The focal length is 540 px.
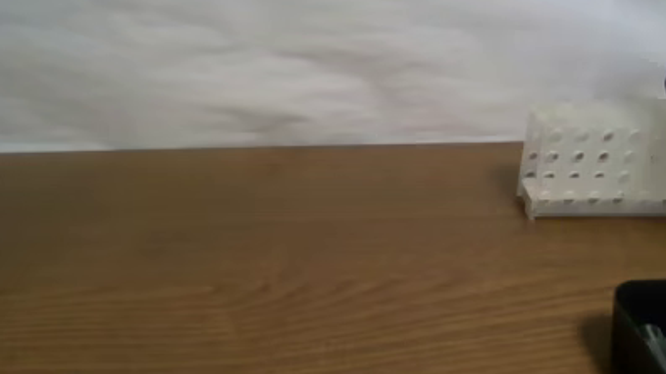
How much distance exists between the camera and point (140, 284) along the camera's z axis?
1.371 ft

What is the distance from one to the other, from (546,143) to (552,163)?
2.0 centimetres

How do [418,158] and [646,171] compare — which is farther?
[418,158]

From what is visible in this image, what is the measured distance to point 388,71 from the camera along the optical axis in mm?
603

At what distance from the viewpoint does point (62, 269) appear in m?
0.440

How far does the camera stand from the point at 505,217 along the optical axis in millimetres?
486

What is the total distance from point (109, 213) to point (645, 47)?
58.3cm

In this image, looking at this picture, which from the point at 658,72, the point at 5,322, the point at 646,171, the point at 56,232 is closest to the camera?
the point at 5,322

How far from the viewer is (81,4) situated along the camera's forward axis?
575 millimetres

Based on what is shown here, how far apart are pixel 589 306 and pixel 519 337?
0.066 metres

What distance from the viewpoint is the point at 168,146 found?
649 mm

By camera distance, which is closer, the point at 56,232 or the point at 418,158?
the point at 56,232

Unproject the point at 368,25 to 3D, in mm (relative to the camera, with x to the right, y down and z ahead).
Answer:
(38, -169, 581)

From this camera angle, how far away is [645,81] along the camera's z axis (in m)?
0.604

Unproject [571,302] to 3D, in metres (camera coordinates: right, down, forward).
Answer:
(0.172, 0.083, 0.380)

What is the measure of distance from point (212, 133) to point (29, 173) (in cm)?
19.9

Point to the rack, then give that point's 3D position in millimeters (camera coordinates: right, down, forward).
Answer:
(638, 165), at (261, -19, 454)

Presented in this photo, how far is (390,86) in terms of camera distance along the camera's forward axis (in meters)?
0.611
